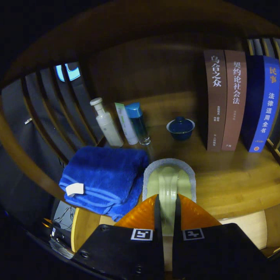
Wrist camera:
- the depth at the lidded blue cup at <180, 128>, in inches? A rough figure will do. Format: JSON
- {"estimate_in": 12}
- Of the two, the wooden bench at <239, 182> and pixel <138, 216>, which is closest to the camera? Format: JSON
- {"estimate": "pixel <138, 216>"}
- how far away is the folded blue towel at <105, 178> from the camera in this shot
(in inches) A rough figure will do. Format: JSON
- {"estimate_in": 9}
- Estimate the camera's range to pixel <250, 216>. (in inches) A rough figure will do. Format: JSON
- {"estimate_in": 7}
